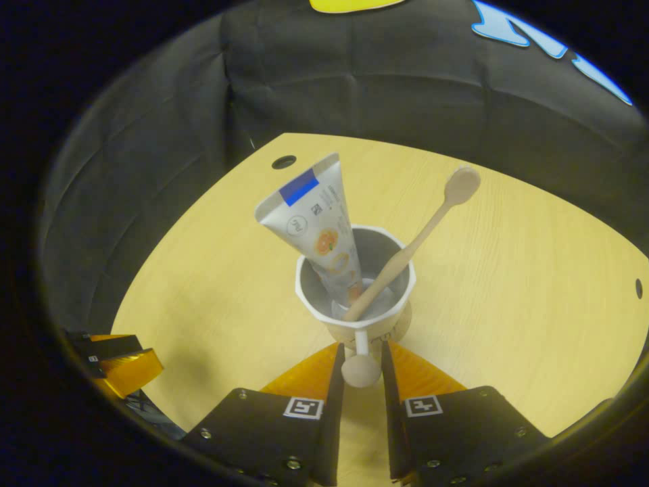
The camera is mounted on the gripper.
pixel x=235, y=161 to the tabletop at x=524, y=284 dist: 110.2 cm.
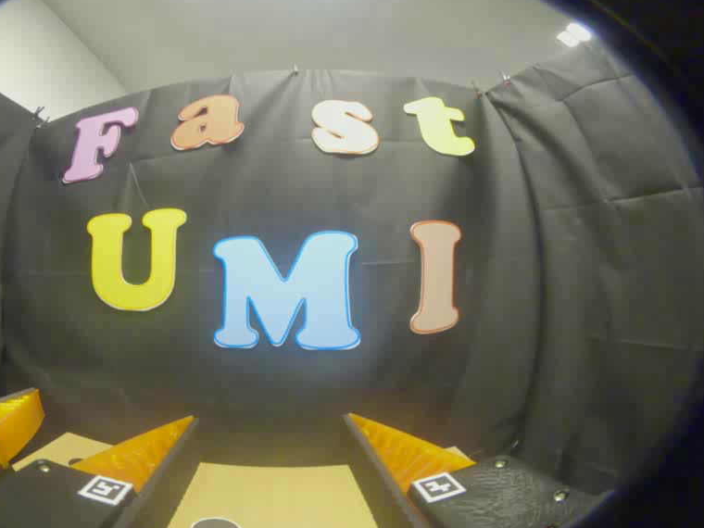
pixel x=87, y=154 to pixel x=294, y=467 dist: 136.7 cm.
